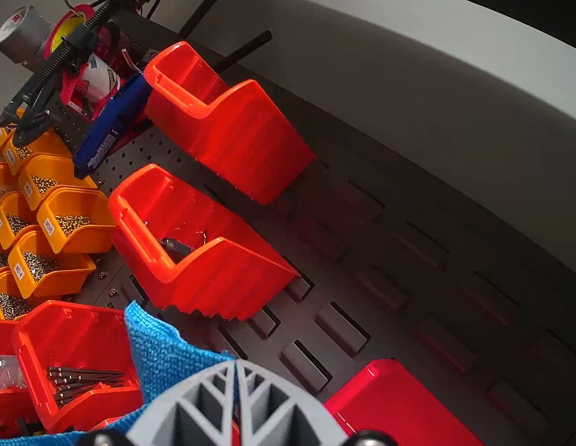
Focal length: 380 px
Can you tell how far the spot at pixel x=471, y=332 is from the camera?
1. 848 mm
2. 1406 mm
3. 309 mm
4. 512 mm
Answer:
3
Need to know the nearer one: the spot at pixel x=287, y=369 or the spot at pixel x=423, y=87.
1. the spot at pixel x=287, y=369
2. the spot at pixel x=423, y=87
Answer:
1
Estimate the real-world distance between the spot at pixel x=474, y=163 and the spot at pixel x=471, y=332.
1. 370 mm
2. 239 mm
Answer:
2
Distance of the spot at pixel x=536, y=405 from camera < 700 mm?
1. No
2. Yes
Answer:
2
checking depth order, the spot at pixel x=474, y=163 or the spot at pixel x=429, y=46 nearer the camera?
1. the spot at pixel x=474, y=163
2. the spot at pixel x=429, y=46
Answer:
1
